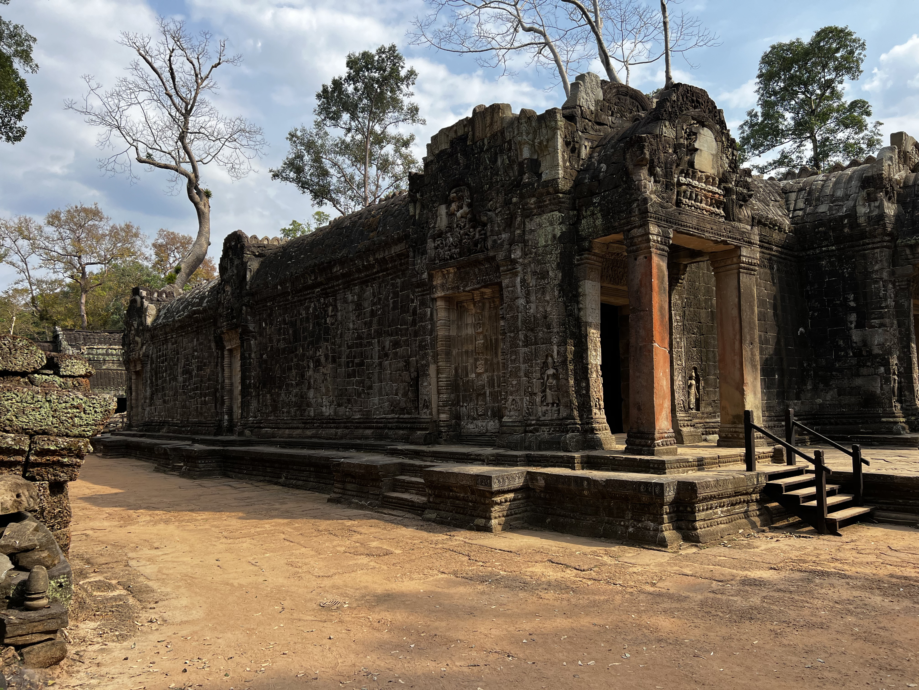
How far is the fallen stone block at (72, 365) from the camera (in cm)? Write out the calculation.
Endpoints: (45, 366), (94, 370)
True size ≈ 36.2 cm
Size in pixels = √((94 - 45)² + (370 - 366)²) = 49 px
Focal length ≈ 650 px
Distance = focal length × true size / size in pixels = 650 × 36.2 / 49 = 480.2 cm
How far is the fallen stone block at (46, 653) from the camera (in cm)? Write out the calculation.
Endpoints: (23, 661), (67, 649)
True size ≈ 22.9 cm
Size in pixels = √((67 - 23)² + (661 - 649)²) = 46 px
Distance = focal length × true size / size in pixels = 650 × 22.9 / 46 = 323.6 cm
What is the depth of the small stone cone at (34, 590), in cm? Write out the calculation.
Endpoints: (37, 564), (36, 610)
True size ≈ 23.9 cm
Size in pixels = √((37 - 36)² + (610 - 564)²) = 46 px
Distance = focal length × true size / size in pixels = 650 × 23.9 / 46 = 337.7 cm
